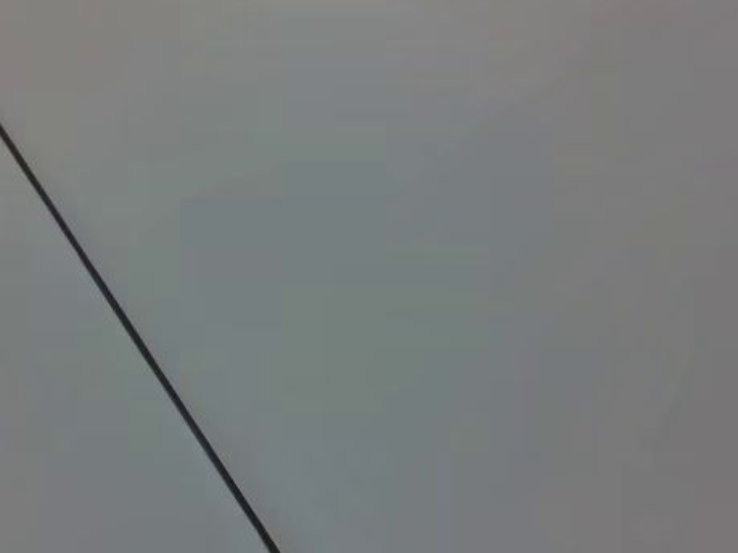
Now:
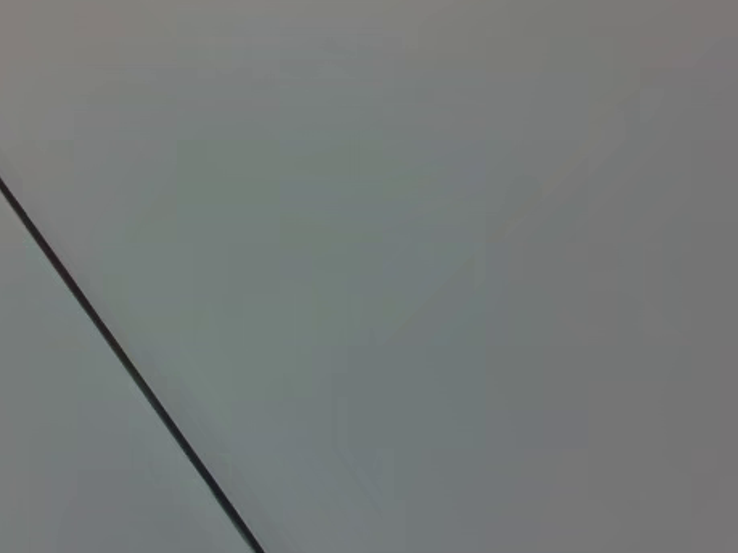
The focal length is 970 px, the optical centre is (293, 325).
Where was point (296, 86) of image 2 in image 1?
[353, 161]
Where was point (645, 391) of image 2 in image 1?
[680, 461]
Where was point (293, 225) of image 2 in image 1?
[347, 292]
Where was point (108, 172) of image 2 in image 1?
[176, 237]
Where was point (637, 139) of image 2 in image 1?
[676, 220]
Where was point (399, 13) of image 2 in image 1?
[452, 96]
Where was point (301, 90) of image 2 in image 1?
[358, 165]
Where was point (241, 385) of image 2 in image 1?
[295, 440]
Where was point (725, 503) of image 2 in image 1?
out of view
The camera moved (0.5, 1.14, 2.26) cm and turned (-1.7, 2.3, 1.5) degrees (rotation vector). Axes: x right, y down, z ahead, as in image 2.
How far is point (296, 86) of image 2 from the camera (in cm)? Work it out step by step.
In image 1: (353, 161)
Lens distortion: small
Corrected for the turn = (353, 161) rotated by (1.7, -2.3, -1.5) degrees = (310, 131)
Parallax in y = 131 - 86 = 45 px
Pixels from centre = 131 - 325 = -194 px
Depth = (focal length * move down - pixels from centre * move ahead) / parallax = (970 * 1.14 - (-194) * 2.26) / 45 = (1105.8 - (-438.44)) / 45 = 1544.24 / 45 = 34.3 cm
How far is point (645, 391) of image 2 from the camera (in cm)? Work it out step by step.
In image 1: (680, 461)
Lens distortion: small
Corrected for the turn = (680, 461) rotated by (1.7, -2.3, -1.5) degrees = (637, 420)
Parallax in y = 420 - 391 = 29 px
Pixels from centre = 420 - 325 = 95 px
Depth = (focal length * move down - pixels from centre * move ahead) / parallax = (970 * 1.14 - 95 * 2.26) / 29 = (1105.8 - 214.7) / 29 = 891.1 / 29 = 30.7 cm
